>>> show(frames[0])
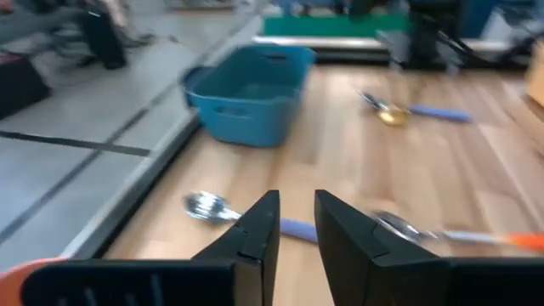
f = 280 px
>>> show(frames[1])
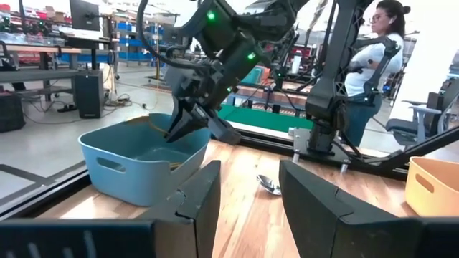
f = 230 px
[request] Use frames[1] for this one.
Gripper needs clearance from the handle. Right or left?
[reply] Left.
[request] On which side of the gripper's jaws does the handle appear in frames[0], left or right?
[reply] Right.
